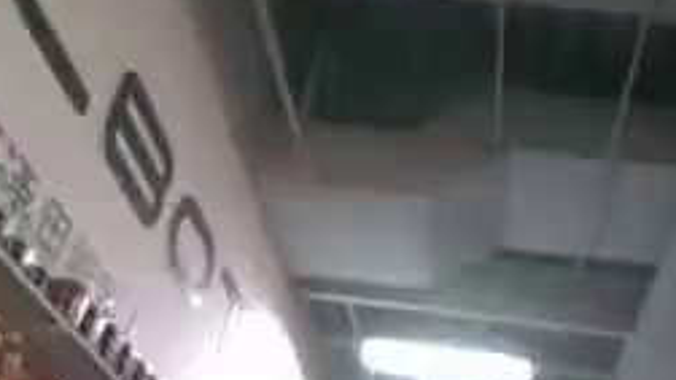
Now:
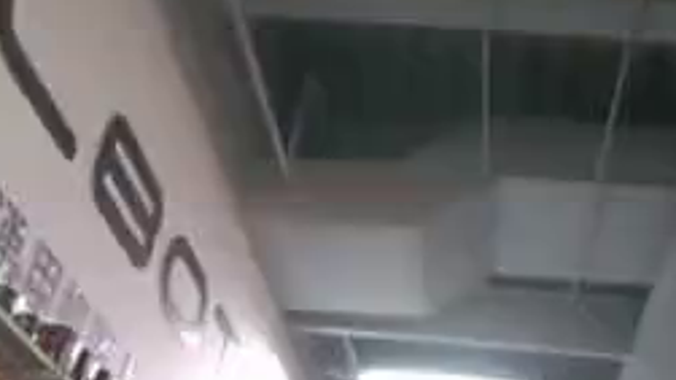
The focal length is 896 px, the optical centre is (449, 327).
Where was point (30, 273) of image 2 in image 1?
[40, 226]
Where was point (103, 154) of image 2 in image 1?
[115, 111]
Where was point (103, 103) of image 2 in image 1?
[116, 59]
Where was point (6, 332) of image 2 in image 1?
[16, 284]
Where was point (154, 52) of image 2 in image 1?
[169, 10]
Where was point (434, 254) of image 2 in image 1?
[442, 225]
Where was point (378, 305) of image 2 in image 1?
[383, 274]
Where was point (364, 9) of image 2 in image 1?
out of view
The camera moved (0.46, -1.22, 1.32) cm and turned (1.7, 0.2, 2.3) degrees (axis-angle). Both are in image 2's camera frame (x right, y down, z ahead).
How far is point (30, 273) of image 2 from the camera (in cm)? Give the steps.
Same point in image 1: (40, 226)
Lens distortion: small
Without the rotation = (40, 226) rotated by (-1.7, -0.2, -2.3) degrees = (34, 269)
Shift in x = 34 - 30 = 4 px, too small to triangulate
Estimated depth ≈ 277.3 cm
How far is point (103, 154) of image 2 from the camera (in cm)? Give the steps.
Same point in image 1: (115, 111)
Lens distortion: small
Without the rotation = (115, 111) rotated by (-1.7, -0.2, -2.3) degrees = (106, 152)
Shift in x = 106 - 103 = 3 px, too small to triangulate
Estimated depth ≈ 319.9 cm
